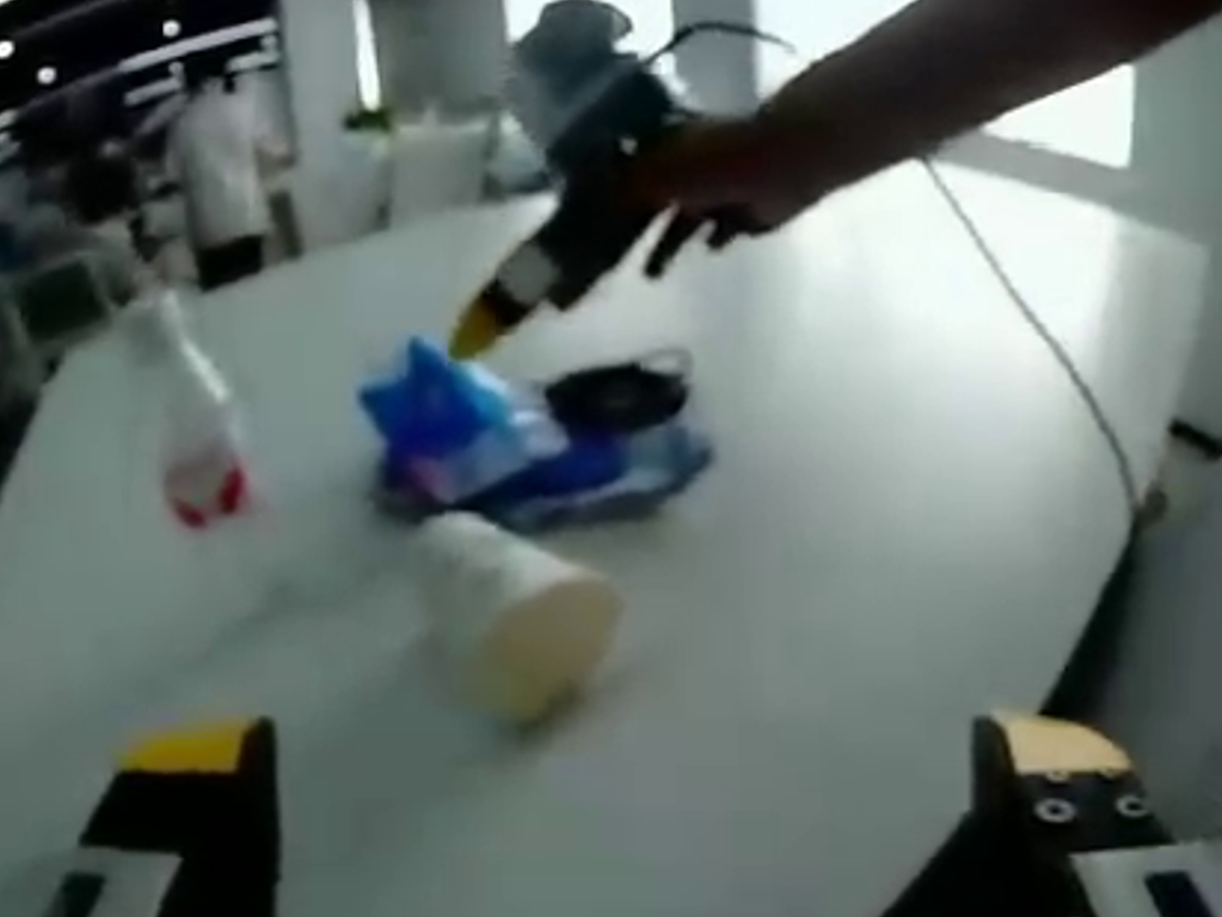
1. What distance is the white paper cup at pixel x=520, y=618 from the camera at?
It's about 22.6cm away.
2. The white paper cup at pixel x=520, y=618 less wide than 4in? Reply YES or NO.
YES
